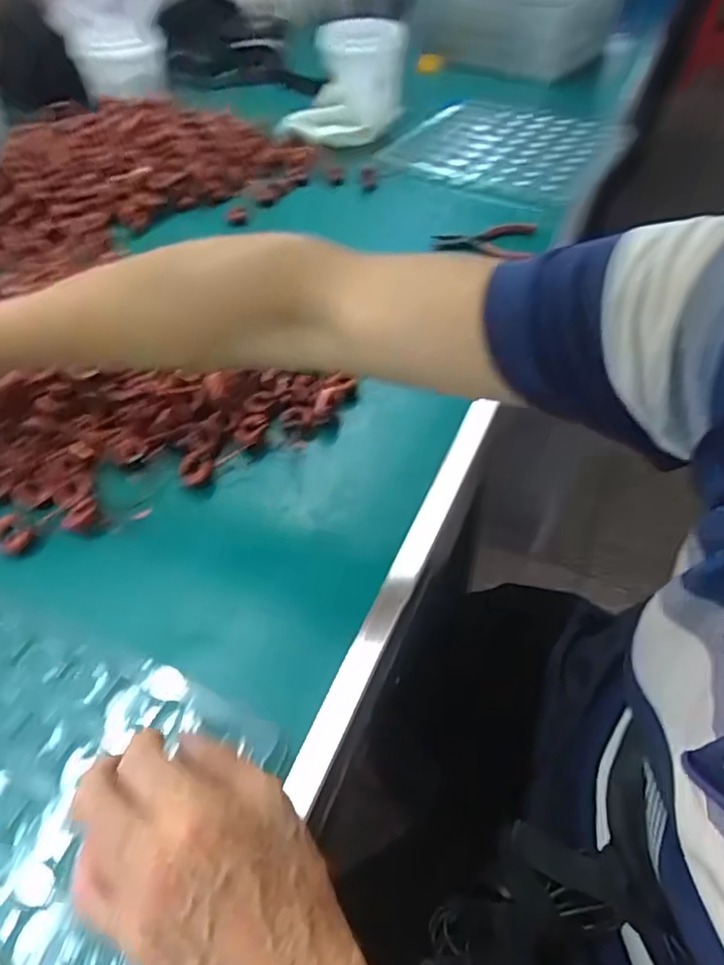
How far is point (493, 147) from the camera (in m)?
0.902
